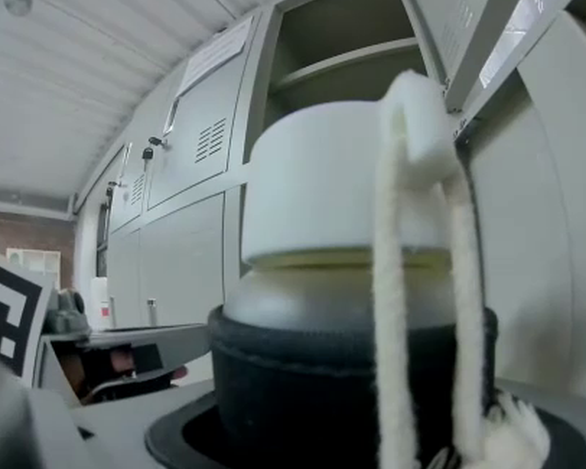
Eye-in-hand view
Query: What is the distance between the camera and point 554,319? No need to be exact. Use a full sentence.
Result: The distance between the lens and point 554,319 is 53 mm.
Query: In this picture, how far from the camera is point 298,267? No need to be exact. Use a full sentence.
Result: The distance between the lens and point 298,267 is 86 mm.
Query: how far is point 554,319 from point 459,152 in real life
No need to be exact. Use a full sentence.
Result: The Euclidean distance from point 459,152 to point 554,319 measures 153 mm.
